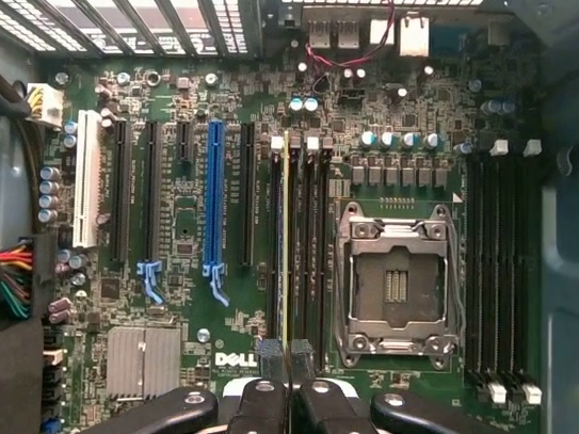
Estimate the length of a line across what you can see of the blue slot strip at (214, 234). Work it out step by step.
True span ≈ 10.9 cm
Endpoints: (211, 122), (216, 298)
Span in pixels = √((216 − 211)² + (298 − 122)²) = 176 px
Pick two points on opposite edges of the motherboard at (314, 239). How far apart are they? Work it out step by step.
True span ≈ 30.7 cm
Endpoints: (59, 239), (535, 239)
Span in pixels = 535 − 59 = 476 px
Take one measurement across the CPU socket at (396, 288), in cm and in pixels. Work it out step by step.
True span ≈ 8.5 cm
Endpoints: (395, 354), (398, 219)
Span in pixels = √((398 − 395)² + (354 − 219)²) = 135 px
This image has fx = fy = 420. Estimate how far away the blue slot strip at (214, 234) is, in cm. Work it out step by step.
Depth = focal length × true span ÷ span in pixels = 420 × 10.9 ÷ 176 = 26.0 cm
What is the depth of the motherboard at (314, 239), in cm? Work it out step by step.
Depth = focal length × true span ÷ span in pixels = 420 × 30.7 ÷ 476 = 27.1 cm
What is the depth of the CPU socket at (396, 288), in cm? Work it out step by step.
Depth = focal length × true span ÷ span in pixels = 420 × 8.5 ÷ 135 = 26.4 cm
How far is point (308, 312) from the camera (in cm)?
26.6
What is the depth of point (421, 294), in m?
0.265
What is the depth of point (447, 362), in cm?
26.4
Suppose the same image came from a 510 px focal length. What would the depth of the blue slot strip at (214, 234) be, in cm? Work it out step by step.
Depth = focal length × true span ÷ span in pixels = 510 × 10.9 ÷ 176 = 31.6 cm
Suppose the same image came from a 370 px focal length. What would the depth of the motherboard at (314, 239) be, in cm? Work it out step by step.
Depth = focal length × true span ÷ span in pixels = 370 × 30.7 ÷ 476 = 23.9 cm
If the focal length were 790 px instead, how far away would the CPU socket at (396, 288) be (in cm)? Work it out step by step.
Depth = focal length × true span ÷ span in pixels = 790 × 8.5 ÷ 135 = 49.7 cm
